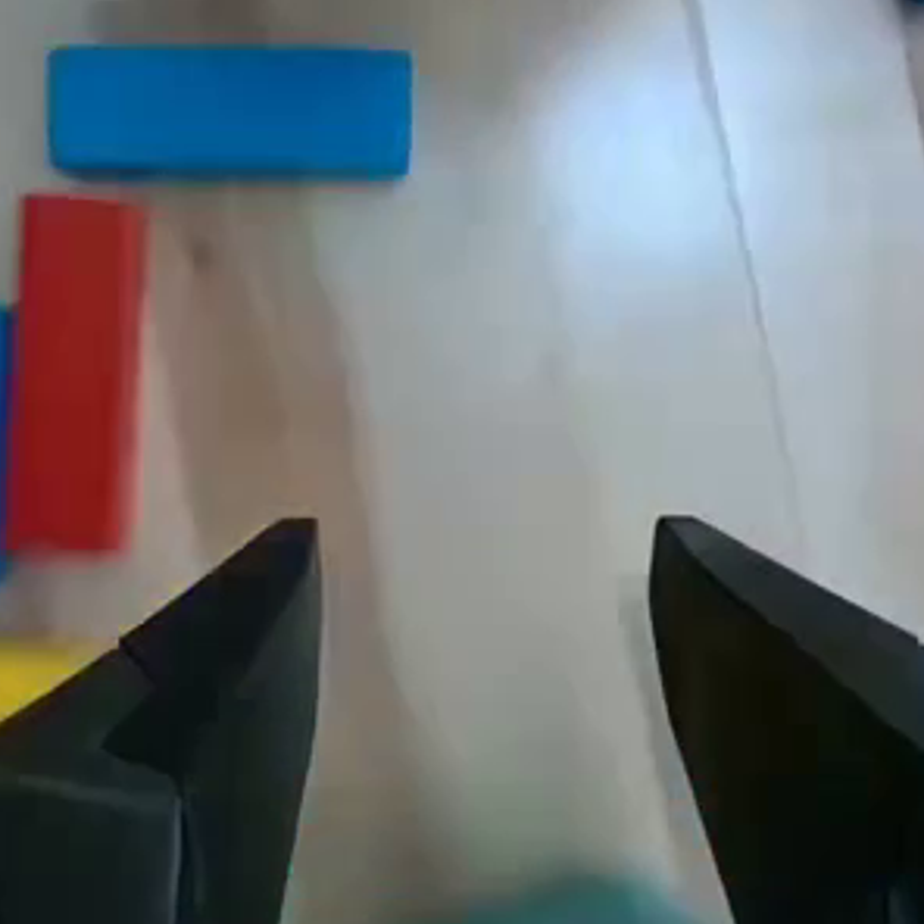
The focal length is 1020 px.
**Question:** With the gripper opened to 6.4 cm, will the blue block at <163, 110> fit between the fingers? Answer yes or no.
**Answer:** Yes.

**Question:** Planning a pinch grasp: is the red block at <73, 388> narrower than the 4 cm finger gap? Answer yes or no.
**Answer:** Yes.

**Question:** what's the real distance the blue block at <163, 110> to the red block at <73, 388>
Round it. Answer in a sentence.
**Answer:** I get 6 cm.

